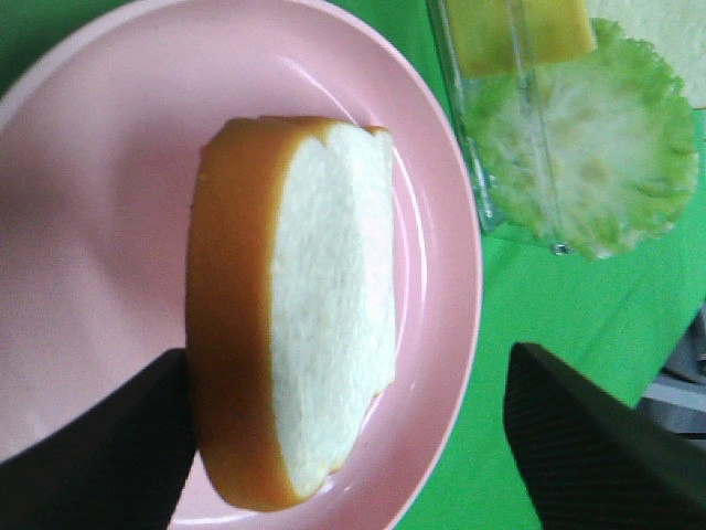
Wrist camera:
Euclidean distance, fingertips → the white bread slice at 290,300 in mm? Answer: roughly 28 millimetres
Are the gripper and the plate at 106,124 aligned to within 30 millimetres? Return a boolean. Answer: false
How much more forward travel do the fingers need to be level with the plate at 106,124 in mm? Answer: roughly 58 millimetres
